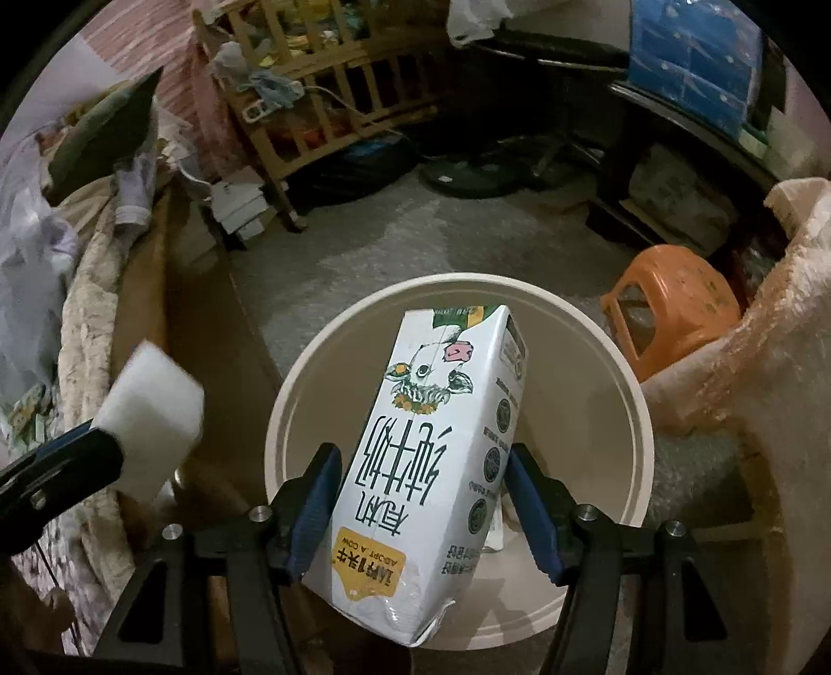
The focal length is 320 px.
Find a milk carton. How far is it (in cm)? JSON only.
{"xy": [431, 457], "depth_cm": 8.8}
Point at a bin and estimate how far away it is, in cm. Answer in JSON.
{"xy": [631, 379], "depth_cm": 18.5}
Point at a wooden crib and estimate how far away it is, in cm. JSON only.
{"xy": [332, 104], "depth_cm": 66.7}
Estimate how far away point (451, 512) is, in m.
0.078
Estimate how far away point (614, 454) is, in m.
0.196
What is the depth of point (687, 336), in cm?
38.3
